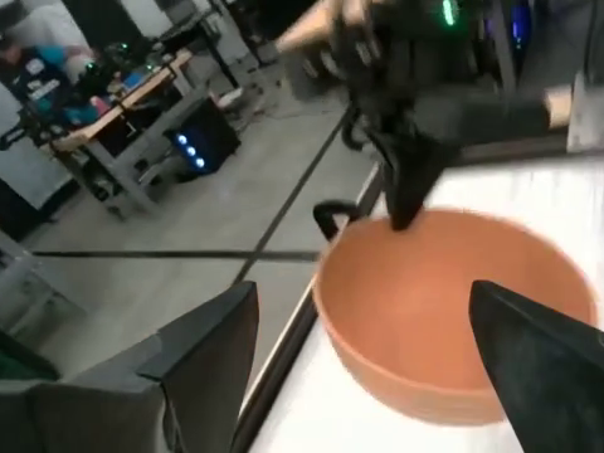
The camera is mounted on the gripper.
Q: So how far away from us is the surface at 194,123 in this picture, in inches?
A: 113.4 in.
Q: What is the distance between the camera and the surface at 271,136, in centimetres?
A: 328.6 cm.
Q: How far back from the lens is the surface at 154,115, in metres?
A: 2.784 m.
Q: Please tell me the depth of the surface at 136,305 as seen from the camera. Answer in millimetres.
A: 2311 mm.
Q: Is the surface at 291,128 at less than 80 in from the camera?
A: No.
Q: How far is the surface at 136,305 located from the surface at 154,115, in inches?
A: 50.3 in.
